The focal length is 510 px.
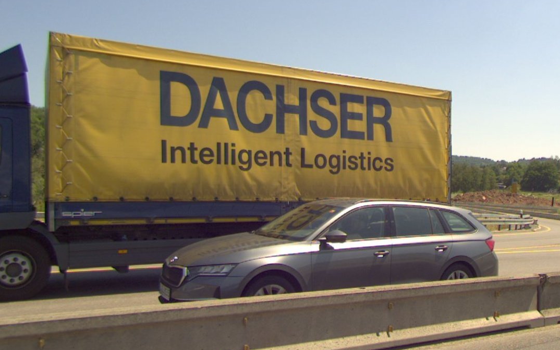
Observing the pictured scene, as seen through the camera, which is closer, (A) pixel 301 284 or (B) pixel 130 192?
(A) pixel 301 284

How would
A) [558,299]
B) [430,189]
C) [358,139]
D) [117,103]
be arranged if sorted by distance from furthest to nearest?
[430,189] → [358,139] → [117,103] → [558,299]

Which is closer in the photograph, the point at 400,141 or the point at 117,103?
the point at 117,103

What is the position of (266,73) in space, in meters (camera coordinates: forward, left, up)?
(8.91, 0.21, 1.66)

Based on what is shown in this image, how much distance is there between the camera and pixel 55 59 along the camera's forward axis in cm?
894

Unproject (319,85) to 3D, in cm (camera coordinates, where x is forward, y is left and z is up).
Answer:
(932, -73, 155)

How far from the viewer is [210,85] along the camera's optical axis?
850cm

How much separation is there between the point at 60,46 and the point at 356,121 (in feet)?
16.1

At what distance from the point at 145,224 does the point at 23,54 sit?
2.92 meters

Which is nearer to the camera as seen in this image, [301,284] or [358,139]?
[301,284]

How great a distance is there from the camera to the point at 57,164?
30.1 ft

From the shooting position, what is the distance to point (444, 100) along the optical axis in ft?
34.5

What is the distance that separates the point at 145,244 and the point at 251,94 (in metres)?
2.86

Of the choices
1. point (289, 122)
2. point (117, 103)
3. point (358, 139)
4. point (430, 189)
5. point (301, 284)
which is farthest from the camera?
point (430, 189)

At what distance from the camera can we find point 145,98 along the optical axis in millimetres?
8045

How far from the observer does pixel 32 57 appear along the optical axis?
7573 mm

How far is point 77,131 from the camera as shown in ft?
25.2

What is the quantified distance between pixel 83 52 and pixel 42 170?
1.67 metres

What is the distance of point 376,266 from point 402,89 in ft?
16.5

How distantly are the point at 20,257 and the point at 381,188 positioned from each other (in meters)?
6.00

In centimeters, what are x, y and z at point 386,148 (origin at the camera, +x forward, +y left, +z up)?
(986, -209, 49)

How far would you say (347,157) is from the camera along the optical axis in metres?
9.50

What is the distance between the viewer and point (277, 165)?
8875 mm
